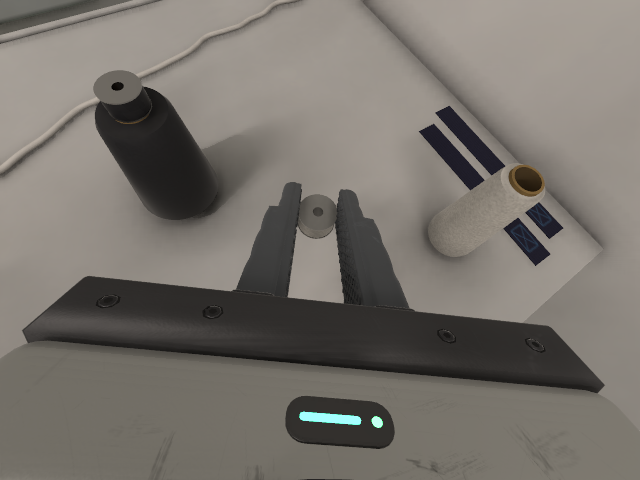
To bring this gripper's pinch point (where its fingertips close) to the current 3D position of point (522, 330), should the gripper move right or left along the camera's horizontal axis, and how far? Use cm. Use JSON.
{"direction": "right", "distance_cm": 5.7}

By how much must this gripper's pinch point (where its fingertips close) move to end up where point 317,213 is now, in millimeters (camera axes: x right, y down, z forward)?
(-1, 7, 4)

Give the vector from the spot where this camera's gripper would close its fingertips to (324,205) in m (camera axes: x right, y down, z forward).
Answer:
(0.004, 0.003, -0.004)

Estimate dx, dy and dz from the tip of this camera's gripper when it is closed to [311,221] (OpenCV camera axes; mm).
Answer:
(-5, 14, -9)

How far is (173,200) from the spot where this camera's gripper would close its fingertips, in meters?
0.13

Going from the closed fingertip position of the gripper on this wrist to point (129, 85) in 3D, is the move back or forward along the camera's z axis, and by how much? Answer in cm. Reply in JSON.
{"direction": "back", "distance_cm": 2.4}

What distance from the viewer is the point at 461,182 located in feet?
1.13

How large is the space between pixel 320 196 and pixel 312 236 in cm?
2.8

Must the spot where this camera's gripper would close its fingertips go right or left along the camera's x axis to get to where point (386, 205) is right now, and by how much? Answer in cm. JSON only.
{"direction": "right", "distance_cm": 7.3}

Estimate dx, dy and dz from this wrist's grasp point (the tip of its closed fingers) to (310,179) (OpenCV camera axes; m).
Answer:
(-0.010, -0.040, 0.118)

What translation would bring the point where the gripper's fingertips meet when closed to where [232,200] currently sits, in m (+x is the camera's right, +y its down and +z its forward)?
(-0.089, -0.014, 0.099)

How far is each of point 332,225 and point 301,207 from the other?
2.4cm

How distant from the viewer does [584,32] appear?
0.861ft

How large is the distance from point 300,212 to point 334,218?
0.02m

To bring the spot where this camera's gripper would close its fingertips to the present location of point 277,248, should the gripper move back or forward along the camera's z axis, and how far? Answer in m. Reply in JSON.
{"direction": "back", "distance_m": 0.086}

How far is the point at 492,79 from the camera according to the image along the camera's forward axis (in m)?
0.35

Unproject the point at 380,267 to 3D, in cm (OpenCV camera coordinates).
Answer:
(2.4, 1.1, 12.0)

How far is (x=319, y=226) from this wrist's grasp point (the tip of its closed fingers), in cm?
2.0

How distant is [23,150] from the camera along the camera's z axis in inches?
11.54

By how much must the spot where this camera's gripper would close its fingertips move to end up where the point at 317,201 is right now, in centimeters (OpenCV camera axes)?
(-0.1, 0.0, -0.4)
